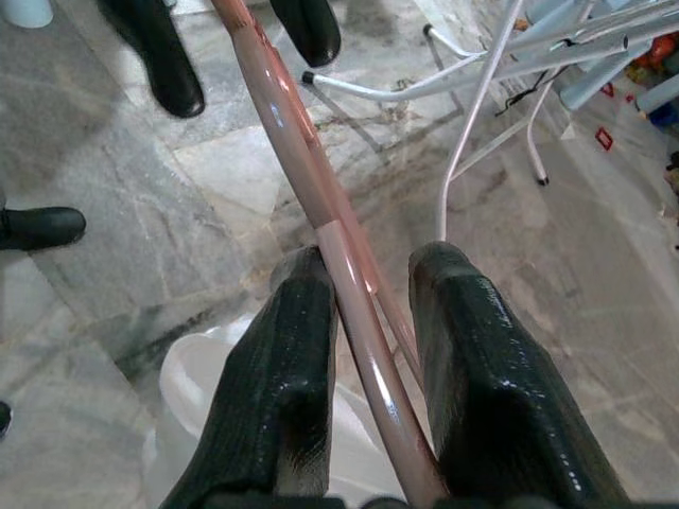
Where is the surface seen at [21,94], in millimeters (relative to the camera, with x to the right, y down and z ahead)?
(-600, -293, 820)

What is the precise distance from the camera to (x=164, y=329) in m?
0.79

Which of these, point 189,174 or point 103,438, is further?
point 189,174

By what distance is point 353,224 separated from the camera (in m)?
0.10

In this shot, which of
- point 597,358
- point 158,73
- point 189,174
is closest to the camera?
point 158,73

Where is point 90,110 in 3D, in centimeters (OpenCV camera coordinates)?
(-49.3, -27.6, 86.0)

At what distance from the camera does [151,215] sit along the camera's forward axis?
0.84 m

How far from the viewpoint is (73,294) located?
754 mm

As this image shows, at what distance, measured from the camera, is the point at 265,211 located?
93.9cm

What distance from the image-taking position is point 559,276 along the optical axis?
125.7cm

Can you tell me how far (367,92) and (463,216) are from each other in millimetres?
415

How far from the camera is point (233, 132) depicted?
0.97 m

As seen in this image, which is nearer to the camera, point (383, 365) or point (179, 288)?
point (383, 365)

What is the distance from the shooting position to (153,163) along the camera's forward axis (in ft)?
2.87

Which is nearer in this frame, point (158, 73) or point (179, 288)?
point (158, 73)

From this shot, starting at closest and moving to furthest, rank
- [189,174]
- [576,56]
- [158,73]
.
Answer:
[158,73]
[576,56]
[189,174]

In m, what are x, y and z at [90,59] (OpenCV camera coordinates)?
(-0.511, -0.391, 0.891)

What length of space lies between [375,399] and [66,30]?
110.1cm

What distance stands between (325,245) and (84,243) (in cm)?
83.3

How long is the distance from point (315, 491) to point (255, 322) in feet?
0.09

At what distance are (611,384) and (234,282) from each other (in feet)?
3.58

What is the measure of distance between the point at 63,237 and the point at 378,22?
1.01 meters

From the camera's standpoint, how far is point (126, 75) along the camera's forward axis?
910 millimetres
